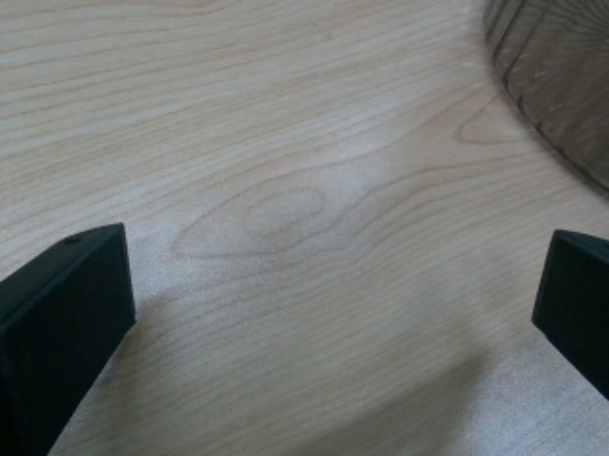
Estimate depth: the surface at <276, 67>. Round it. Spell it out.
=> fourteen centimetres
From this vantage point, how far off is the surface at <455, 113>? Round it. Spell it out.
=> fourteen centimetres
I need the actual distance from the surface at <105, 95> to the surface at <255, 181>, not the on-screen one. Round it. Spell it out.
=> six centimetres
